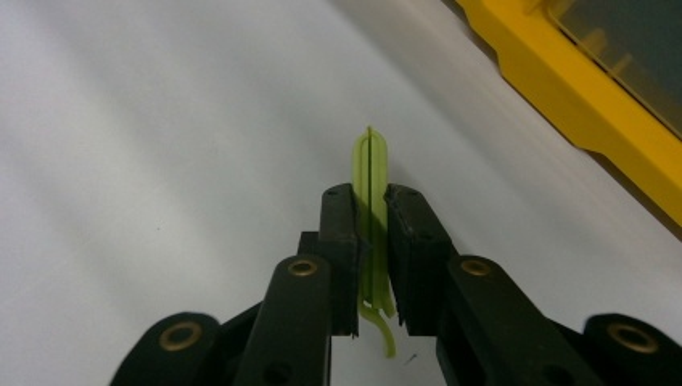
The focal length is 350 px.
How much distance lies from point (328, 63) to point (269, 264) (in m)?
0.096

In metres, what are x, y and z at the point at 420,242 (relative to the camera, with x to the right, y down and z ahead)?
(0.016, 0.010, 0.070)

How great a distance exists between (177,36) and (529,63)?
0.523 feet

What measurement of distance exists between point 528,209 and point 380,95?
8.4 cm

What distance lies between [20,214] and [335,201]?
141 millimetres

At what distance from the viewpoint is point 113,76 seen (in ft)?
0.515

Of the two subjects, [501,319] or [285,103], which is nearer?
[501,319]

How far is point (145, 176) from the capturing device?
148 mm

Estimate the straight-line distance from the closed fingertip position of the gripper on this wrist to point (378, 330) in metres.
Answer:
0.056

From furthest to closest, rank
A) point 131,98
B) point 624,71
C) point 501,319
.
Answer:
point 131,98 > point 624,71 > point 501,319

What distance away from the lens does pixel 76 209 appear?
143mm

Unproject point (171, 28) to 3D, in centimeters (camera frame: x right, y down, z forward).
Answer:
(-8.0, -7.8, 16.4)

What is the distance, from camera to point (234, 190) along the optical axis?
14.9cm

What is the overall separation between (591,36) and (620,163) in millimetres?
54

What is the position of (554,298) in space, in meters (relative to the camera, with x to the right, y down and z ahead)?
(0.090, 0.045, 0.147)

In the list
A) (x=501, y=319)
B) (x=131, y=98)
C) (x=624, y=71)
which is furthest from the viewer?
(x=131, y=98)

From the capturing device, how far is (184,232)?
14.4 centimetres

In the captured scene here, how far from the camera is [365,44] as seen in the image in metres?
0.168

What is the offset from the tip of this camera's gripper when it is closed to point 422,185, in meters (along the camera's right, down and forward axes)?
(0.027, -0.010, 0.042)

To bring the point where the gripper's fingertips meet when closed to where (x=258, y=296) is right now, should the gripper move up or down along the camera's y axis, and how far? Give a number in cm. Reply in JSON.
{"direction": "down", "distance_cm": 3.5}

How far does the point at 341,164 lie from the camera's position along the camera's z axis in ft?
0.506

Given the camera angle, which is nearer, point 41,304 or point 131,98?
point 41,304

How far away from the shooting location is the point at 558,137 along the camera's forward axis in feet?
0.533

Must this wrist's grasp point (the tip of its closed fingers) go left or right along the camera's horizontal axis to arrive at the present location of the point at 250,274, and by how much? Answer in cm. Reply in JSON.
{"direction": "left", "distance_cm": 4.5}

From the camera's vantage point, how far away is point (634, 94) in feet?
0.450

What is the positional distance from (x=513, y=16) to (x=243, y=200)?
0.137 meters

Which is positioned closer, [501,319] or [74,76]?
[501,319]
